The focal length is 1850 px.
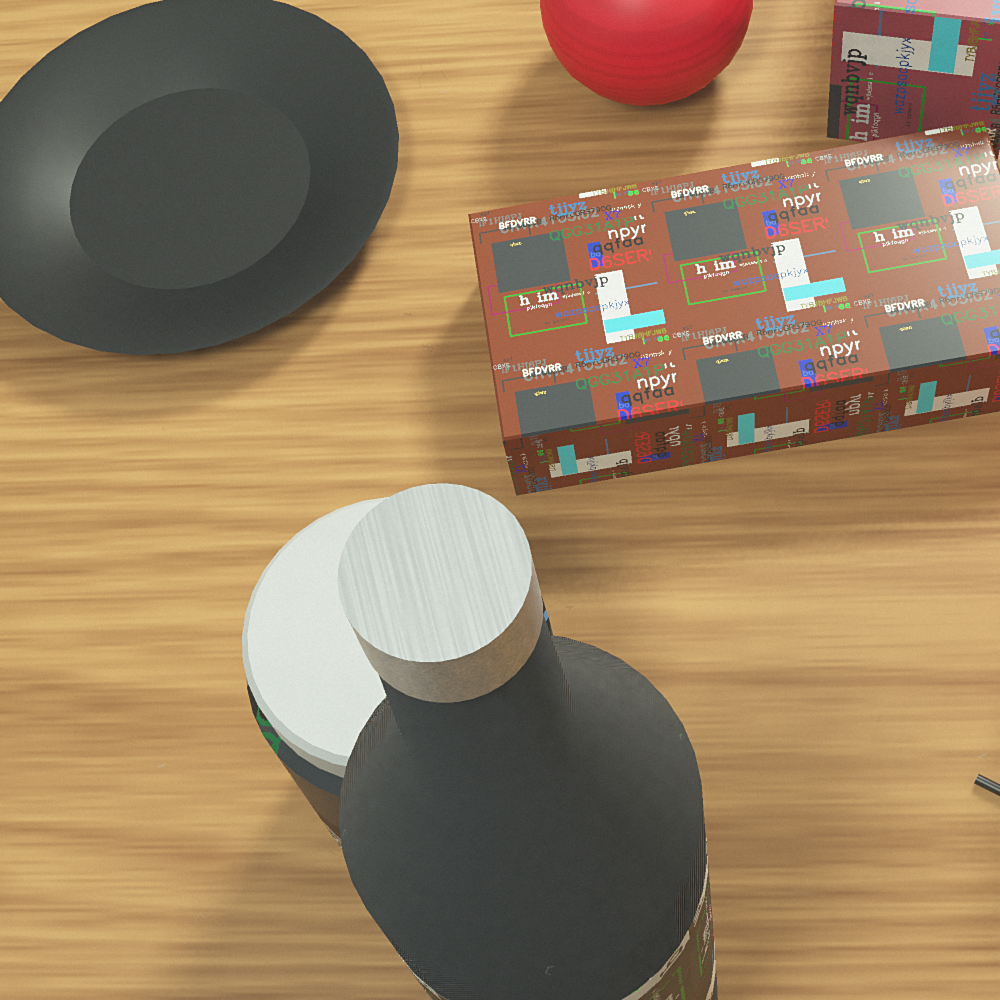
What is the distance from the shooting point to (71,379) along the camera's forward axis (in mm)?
670

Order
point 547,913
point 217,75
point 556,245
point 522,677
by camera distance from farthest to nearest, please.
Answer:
point 217,75
point 556,245
point 547,913
point 522,677

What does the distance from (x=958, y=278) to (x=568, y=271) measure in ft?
0.417

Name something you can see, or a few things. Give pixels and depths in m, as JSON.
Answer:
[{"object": "box", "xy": [744, 308], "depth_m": 0.602}, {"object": "plate", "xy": [189, 173], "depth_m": 0.701}]

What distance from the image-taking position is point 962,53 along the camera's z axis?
619 millimetres

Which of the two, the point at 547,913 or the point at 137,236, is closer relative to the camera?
the point at 547,913

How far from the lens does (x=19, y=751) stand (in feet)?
1.987

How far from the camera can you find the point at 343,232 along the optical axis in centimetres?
66.7

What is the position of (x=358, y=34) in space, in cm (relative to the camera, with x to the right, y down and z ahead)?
(-5.6, -18.4, 72.8)

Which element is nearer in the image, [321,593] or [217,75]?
[321,593]

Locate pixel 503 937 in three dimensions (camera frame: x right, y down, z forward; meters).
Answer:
(0.001, 0.084, 0.356)

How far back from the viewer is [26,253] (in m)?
0.683

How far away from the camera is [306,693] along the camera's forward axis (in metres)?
0.477

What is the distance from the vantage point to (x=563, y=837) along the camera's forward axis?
1.120 ft

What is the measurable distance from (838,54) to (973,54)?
4.6 cm

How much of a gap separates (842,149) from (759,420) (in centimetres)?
10.1

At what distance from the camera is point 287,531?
2.069 ft

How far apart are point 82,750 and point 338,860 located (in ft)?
0.313
